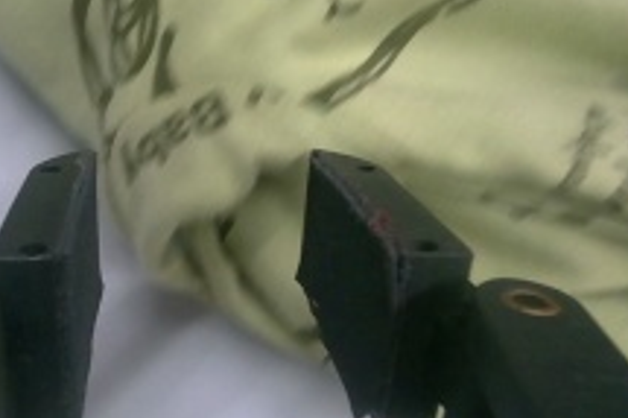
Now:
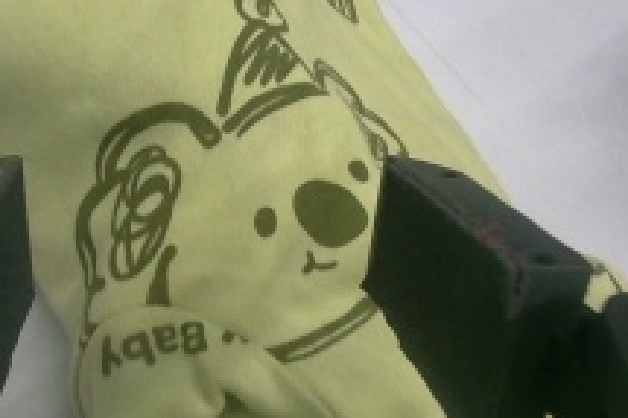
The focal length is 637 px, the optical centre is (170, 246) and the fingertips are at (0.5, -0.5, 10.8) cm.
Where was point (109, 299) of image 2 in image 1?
[120, 103]
